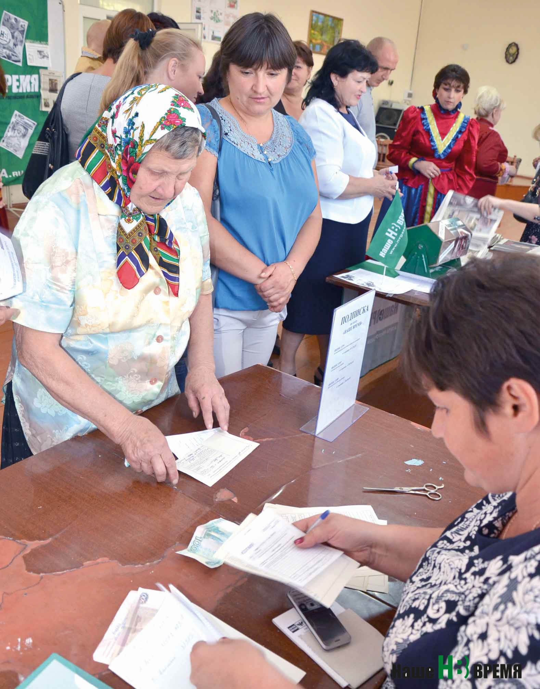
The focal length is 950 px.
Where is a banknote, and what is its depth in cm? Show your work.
Location: (128, 623)
Edges: (96, 662), (153, 590)
Size in pixels = √((153 − 96)² + (662 − 590)²) = 92 px
Actual size ≈ 13.9 cm
Distance from the camera = focal length × actual size / size in pixels = 950 × 13.9 / 92 = 143.5 cm
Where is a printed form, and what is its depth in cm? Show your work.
Location: (208, 453)
Edges: (174, 454), (257, 446)
Size in pixels = √((257 − 174)² + (454 − 446)²) = 83 px
Actual size ≈ 16.2 cm
Distance from the camera = focal length × actual size / size in pixels = 950 × 16.2 / 83 = 185.4 cm
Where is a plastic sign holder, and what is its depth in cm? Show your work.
Location: (343, 370)
Edges: (328, 440), (361, 294)
Size in pixels = √((361 − 328)² + (440 − 294)²) = 150 px
Actual size ≈ 30.5 cm
Distance from the camera = focal length × actual size / size in pixels = 950 × 30.5 / 150 = 193.2 cm
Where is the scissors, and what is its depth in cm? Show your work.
Location: (415, 490)
Edges: (362, 488), (444, 487)
Size in pixels = √((444 − 362)² + (488 − 487)²) = 82 px
Actual size ≈ 15.1 cm
Distance from the camera = focal length × actual size / size in pixels = 950 × 15.1 / 82 = 174.9 cm
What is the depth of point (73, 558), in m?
1.536
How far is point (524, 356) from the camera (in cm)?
122.8
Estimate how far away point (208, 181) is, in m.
2.351
